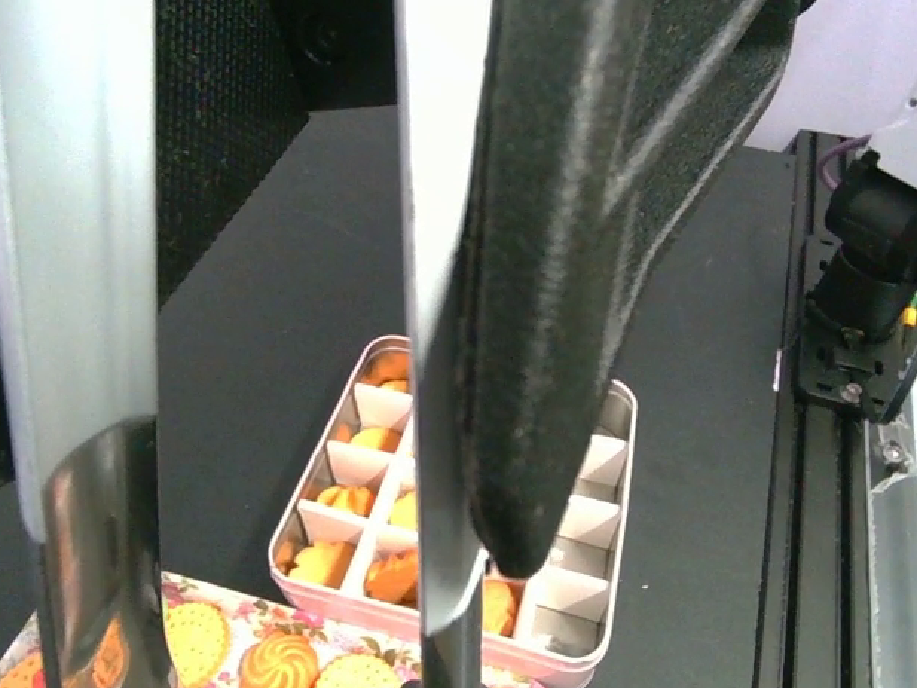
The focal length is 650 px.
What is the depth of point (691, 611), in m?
0.375
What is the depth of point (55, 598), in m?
0.065
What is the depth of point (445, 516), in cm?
6.1
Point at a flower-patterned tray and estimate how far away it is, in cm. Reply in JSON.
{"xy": [259, 617], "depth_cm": 36.6}
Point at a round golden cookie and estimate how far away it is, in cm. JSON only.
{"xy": [281, 660], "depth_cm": 34.4}
